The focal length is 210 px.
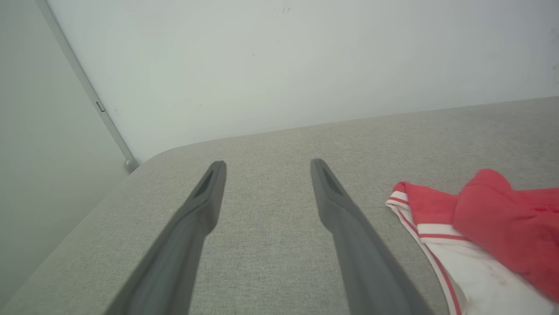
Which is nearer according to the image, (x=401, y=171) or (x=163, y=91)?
(x=401, y=171)

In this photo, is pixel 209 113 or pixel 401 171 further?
pixel 209 113

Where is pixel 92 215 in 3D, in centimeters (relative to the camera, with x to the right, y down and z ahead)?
(-33.0, 11.5, 36.2)

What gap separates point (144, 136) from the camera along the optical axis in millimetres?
787

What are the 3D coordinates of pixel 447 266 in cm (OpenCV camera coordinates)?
(14.8, 10.3, 18.3)

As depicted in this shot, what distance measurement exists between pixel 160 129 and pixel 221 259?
675mm

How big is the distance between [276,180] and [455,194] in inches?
8.67

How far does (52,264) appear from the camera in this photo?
27.4cm

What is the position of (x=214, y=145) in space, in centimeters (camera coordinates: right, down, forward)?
(-15.4, -1.0, 49.9)

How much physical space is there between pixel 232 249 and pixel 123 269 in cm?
13.5

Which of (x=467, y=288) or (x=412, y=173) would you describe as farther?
(x=412, y=173)

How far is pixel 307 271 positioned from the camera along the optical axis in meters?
0.205

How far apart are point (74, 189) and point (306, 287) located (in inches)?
29.41

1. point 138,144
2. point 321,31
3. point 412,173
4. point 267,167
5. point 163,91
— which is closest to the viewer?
point 412,173

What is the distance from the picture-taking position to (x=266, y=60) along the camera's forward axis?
62.1 centimetres

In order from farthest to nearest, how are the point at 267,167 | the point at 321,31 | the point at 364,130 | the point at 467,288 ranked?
the point at 321,31, the point at 364,130, the point at 267,167, the point at 467,288

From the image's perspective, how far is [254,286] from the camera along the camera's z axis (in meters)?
0.202

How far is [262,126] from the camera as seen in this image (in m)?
0.727

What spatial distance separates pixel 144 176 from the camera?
1.448ft

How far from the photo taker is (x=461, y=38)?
1.814 feet

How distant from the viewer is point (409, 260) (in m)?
0.195

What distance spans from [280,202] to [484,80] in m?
0.726

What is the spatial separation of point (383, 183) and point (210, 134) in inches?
24.44
